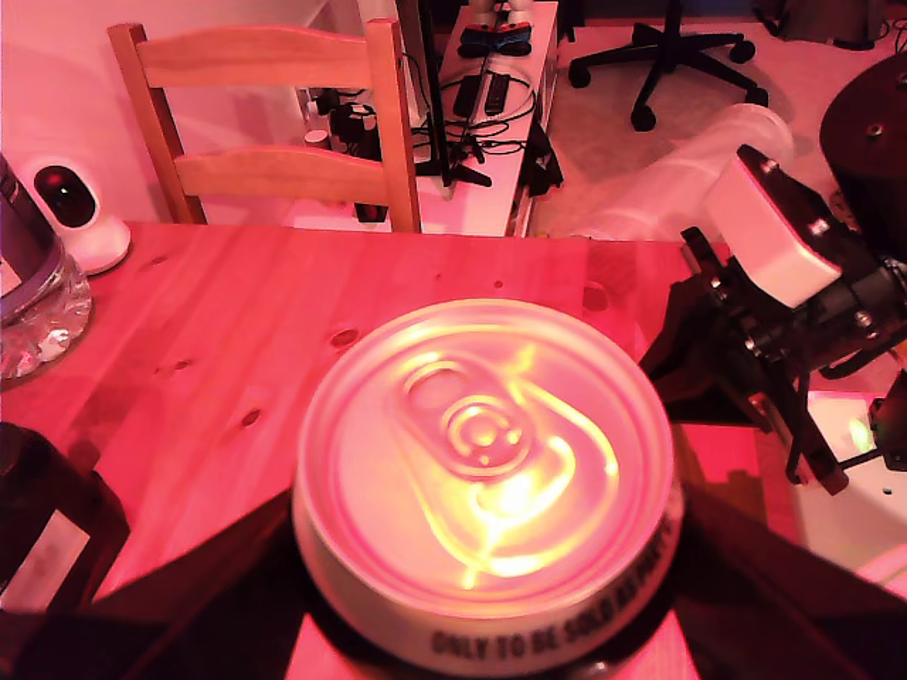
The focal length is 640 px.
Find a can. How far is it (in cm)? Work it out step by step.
Position in the image: (489, 503)
Edge pixels: (293, 521), (672, 456)
Size in pixels = sqrt((672 - 293)^2 + (521 - 456)^2) = 385 px
True size: about 5.5 cm
Depth = focal length * true size / size in pixels = 640 * 5.5 / 385 = 9.1 cm
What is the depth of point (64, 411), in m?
0.563
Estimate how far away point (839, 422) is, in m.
0.473
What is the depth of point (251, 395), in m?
0.554
